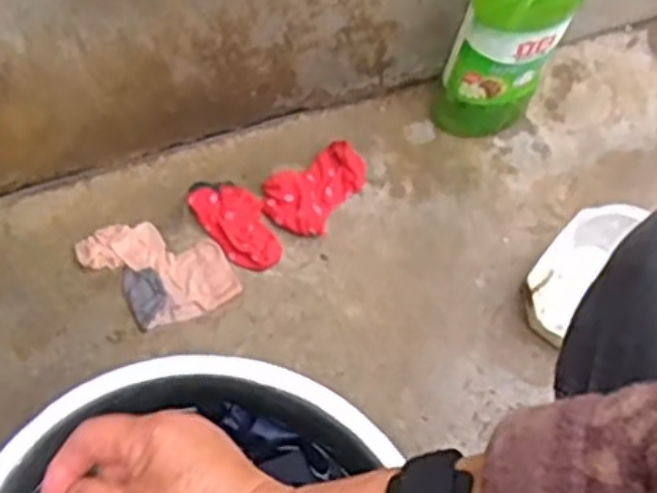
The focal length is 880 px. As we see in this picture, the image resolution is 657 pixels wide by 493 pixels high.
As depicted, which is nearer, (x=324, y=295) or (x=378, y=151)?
(x=324, y=295)

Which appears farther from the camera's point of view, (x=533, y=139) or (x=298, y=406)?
(x=533, y=139)

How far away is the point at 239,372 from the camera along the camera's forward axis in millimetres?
647

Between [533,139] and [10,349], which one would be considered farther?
[533,139]

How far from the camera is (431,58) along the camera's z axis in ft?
2.901

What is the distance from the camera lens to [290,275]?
79.9 cm

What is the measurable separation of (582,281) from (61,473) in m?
0.470

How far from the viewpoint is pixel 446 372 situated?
30.37 inches

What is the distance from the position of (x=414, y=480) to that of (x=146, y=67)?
49.9 centimetres

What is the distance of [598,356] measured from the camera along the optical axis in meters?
0.401

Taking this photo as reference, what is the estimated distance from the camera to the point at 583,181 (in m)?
0.880

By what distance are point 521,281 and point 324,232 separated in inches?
7.25

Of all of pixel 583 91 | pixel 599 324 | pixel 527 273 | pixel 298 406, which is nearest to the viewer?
pixel 599 324

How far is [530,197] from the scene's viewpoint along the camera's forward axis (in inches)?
34.12

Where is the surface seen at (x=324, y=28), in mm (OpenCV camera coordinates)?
(-4, -194, 804)

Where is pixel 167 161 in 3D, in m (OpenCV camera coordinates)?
(-0.154, -0.081, 0.837)

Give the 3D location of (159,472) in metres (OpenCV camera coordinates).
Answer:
(-0.076, 0.102, 0.389)

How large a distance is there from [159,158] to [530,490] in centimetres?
58.7

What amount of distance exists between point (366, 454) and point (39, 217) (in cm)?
37.7

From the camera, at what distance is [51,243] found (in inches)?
30.92

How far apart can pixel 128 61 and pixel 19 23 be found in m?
0.105

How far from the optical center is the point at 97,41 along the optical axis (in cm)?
70.6

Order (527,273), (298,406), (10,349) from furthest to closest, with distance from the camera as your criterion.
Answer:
(527,273), (10,349), (298,406)
